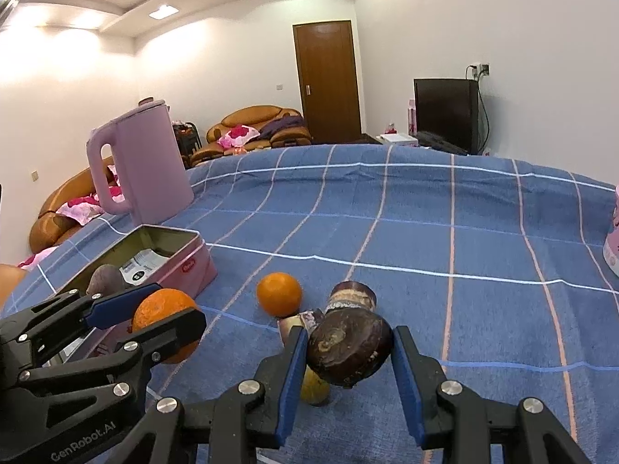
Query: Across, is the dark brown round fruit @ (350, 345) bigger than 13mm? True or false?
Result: true
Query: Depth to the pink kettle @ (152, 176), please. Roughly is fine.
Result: around 387mm
